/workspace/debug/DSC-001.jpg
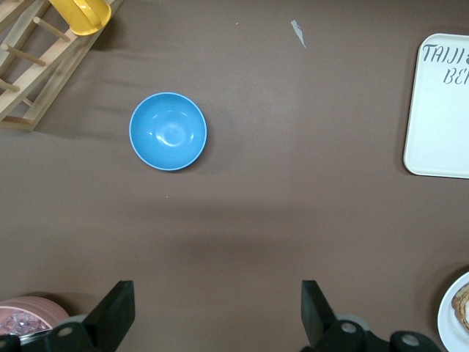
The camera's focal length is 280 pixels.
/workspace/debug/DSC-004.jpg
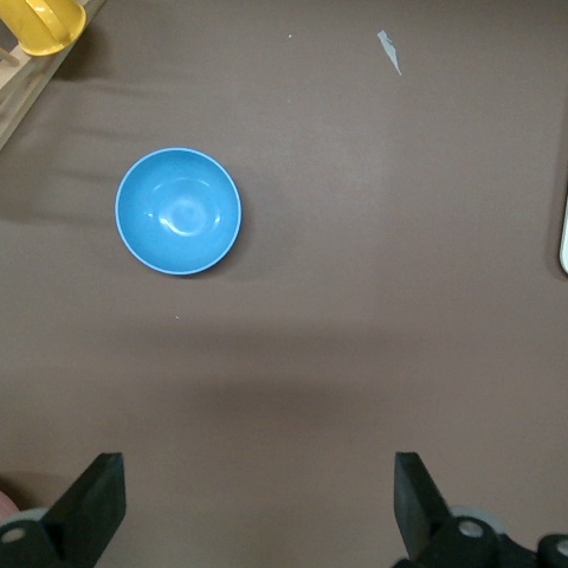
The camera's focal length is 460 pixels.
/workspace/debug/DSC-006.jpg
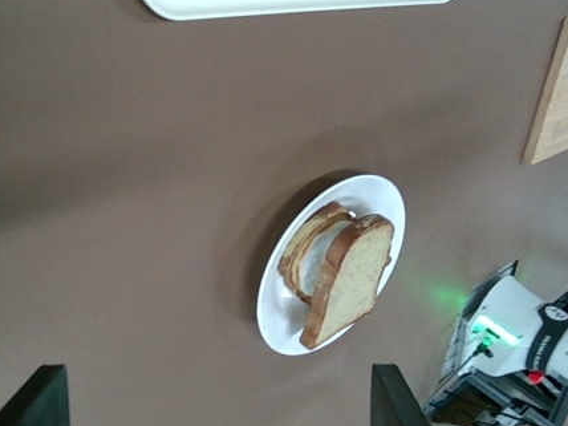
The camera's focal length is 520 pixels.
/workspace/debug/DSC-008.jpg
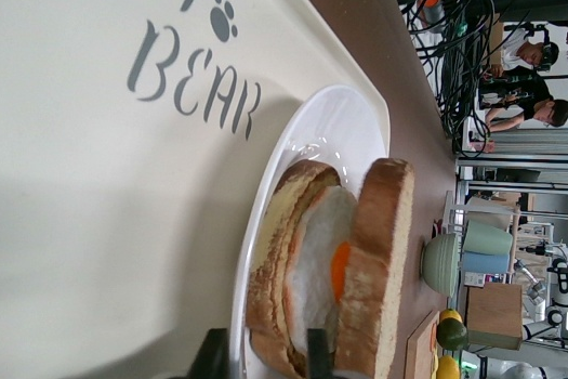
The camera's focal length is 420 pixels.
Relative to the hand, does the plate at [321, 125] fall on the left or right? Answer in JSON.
{"value": "right"}
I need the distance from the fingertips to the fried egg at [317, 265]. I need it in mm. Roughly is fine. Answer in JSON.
{"value_mm": 52}
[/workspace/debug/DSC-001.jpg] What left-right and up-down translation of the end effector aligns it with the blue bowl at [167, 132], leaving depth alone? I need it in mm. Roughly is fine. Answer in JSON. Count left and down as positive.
{"left_mm": 120, "down_mm": -117}
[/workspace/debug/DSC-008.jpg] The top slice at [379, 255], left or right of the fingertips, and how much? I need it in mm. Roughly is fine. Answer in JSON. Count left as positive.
{"left_mm": -46}
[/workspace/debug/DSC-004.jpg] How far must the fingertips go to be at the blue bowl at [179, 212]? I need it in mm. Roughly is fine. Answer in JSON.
{"value_mm": 411}
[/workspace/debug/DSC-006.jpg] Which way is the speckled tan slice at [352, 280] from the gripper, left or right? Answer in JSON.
{"value": "right"}
